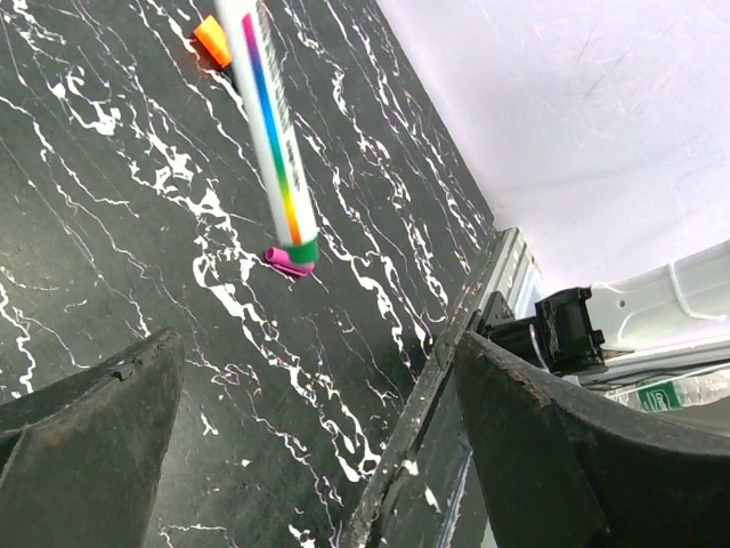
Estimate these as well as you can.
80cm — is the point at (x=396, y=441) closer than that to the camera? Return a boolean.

true

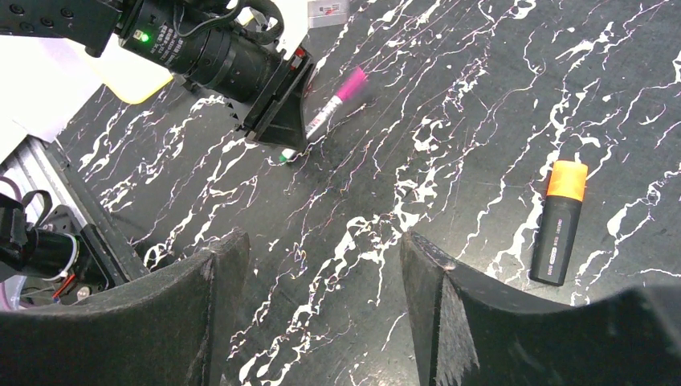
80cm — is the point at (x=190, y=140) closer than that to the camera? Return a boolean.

true

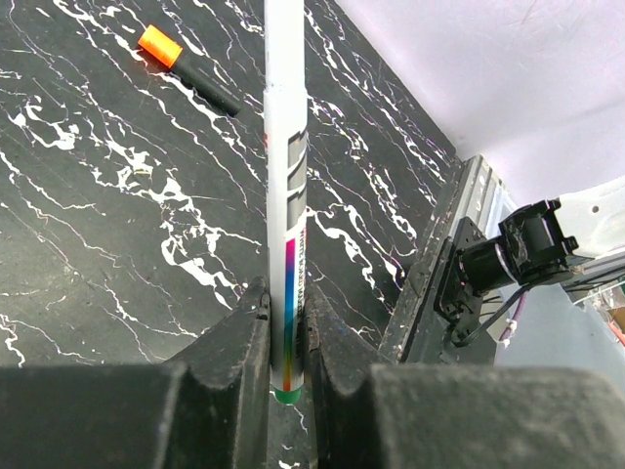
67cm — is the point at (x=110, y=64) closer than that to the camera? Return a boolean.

true

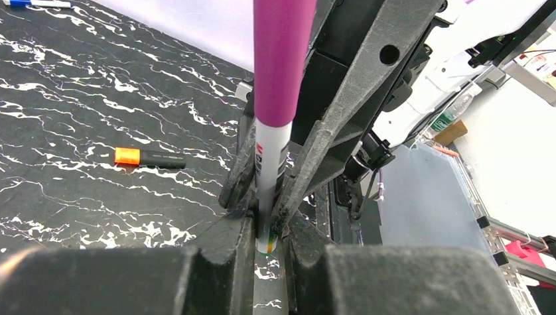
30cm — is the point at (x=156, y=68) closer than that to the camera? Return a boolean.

false

